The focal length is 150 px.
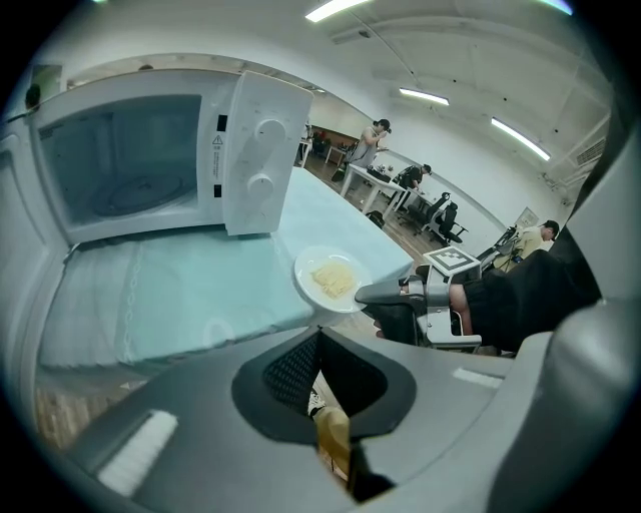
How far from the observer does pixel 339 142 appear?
13.985 ft

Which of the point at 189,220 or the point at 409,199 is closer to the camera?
the point at 189,220

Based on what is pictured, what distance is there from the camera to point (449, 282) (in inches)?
6.13

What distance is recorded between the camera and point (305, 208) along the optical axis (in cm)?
44.7

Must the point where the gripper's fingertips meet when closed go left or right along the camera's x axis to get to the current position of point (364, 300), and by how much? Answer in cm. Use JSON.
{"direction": "right", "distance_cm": 6.6}

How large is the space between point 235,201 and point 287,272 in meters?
0.139

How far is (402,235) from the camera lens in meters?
2.609

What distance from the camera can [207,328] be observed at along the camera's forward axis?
0.143m

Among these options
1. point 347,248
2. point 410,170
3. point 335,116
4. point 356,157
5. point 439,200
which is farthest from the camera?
point 335,116

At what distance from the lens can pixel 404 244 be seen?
7.758 ft

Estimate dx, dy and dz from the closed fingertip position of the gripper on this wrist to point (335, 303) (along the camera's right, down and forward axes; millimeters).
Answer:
(18, 24, 117)

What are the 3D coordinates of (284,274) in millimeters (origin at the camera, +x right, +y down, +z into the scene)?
(-55, 34, 244)

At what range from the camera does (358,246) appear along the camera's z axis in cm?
38.4

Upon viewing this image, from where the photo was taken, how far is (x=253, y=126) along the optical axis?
0.143 m

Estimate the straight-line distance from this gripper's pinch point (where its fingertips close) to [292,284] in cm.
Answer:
13.4

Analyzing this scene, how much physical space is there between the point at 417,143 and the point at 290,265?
5.204m

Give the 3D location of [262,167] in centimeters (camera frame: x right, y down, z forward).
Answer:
(-7.7, -12.0, 18.7)

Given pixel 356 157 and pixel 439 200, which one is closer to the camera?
pixel 356 157

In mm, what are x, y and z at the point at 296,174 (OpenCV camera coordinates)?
(-106, -391, 697)

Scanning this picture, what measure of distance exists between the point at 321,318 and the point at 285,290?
0.241ft

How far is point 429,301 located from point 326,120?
5.555 meters

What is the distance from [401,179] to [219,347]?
4136 mm

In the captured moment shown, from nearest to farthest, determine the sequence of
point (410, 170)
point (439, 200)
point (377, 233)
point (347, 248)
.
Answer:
point (347, 248) → point (377, 233) → point (439, 200) → point (410, 170)

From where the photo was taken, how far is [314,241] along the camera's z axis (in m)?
0.338

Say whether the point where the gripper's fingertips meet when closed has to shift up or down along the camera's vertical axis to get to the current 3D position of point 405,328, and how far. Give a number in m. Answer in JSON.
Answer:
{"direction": "down", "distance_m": 0.055}

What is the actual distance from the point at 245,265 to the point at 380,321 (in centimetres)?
23.5
